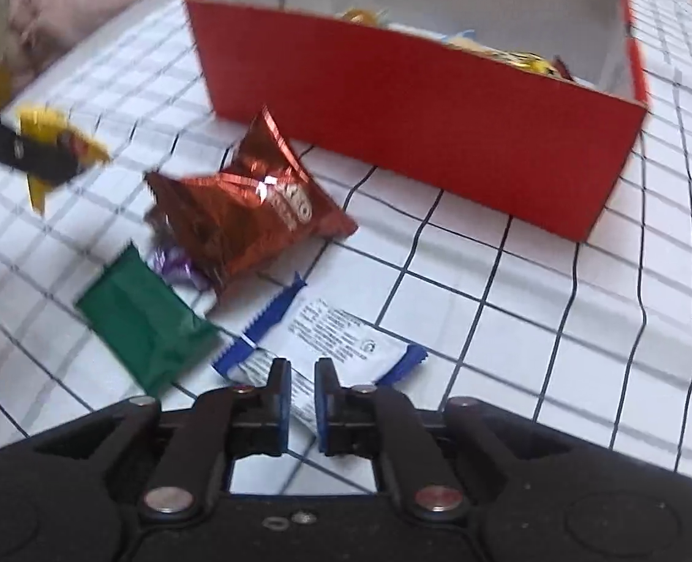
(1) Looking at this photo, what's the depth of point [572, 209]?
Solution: 0.238 meters, roughly.
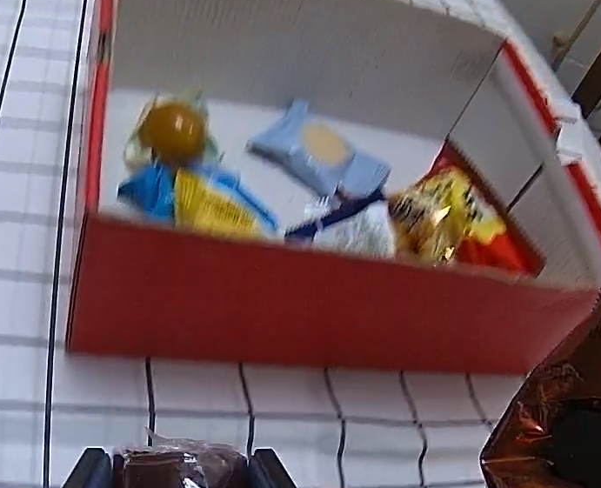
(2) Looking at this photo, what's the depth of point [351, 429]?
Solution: 0.315 meters, roughly.
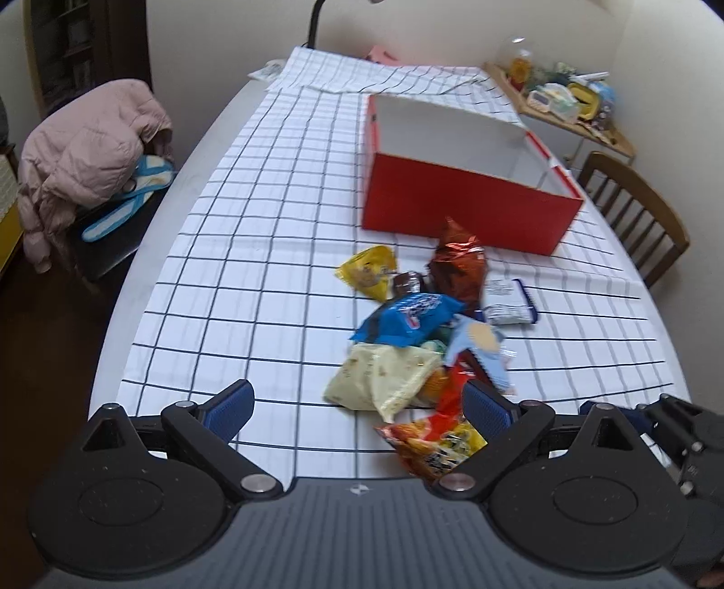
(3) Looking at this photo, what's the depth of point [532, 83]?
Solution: 0.915 meters, roughly.
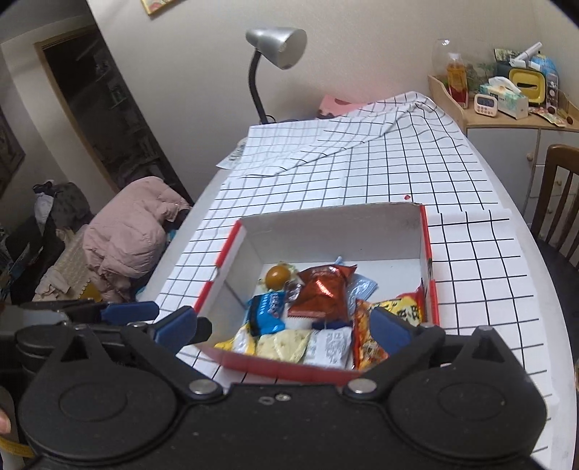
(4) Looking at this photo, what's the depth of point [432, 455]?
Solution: 0.033 meters, roughly.
